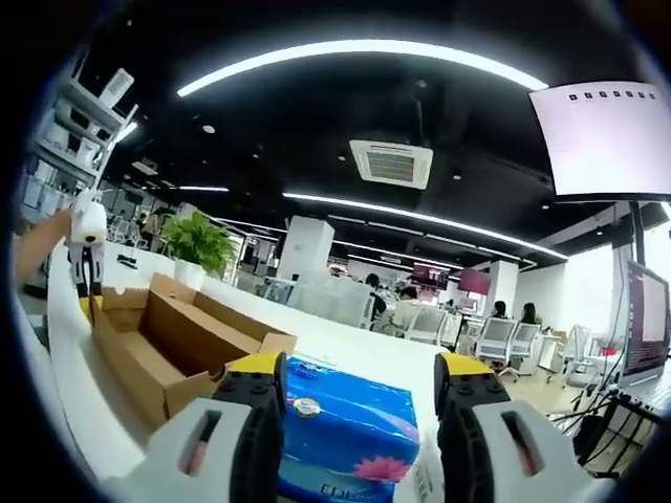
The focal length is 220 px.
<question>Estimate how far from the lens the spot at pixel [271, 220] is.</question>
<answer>The depth is 506cm.</answer>
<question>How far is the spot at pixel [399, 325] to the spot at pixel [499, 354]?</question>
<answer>Best guess: 141cm.</answer>
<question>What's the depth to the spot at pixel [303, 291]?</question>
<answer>It's about 129cm away.</answer>
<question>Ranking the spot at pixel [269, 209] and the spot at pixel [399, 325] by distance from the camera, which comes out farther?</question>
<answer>The spot at pixel [269, 209], by depth.</answer>
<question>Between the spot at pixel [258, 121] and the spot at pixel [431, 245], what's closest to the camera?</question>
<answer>the spot at pixel [258, 121]</answer>
